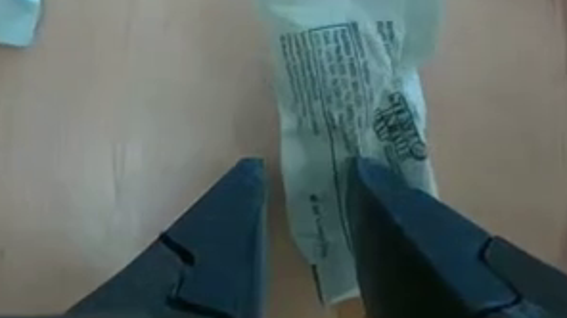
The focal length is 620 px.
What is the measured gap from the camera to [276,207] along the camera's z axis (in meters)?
0.112

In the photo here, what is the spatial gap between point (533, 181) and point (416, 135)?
0.082 ft

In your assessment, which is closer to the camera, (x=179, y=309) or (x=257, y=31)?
(x=179, y=309)

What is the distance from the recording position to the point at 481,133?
0.376 ft

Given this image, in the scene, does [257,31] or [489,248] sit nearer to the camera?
[489,248]

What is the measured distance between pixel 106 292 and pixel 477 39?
0.271ft

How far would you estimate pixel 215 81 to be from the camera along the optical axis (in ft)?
0.371

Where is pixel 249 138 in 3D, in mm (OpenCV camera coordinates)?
(-6, -4, 113)

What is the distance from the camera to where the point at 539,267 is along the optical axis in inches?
2.74

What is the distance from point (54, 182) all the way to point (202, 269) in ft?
0.174

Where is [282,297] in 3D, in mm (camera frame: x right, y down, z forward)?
(0, 24, 111)

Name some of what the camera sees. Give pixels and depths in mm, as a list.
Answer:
- crumpled packet [353,138]: 106 mm

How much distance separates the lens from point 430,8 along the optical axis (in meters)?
0.106

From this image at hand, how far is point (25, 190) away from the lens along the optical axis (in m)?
0.110

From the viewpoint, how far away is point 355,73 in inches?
4.12

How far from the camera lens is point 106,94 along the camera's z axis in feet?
0.367

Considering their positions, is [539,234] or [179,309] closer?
[179,309]
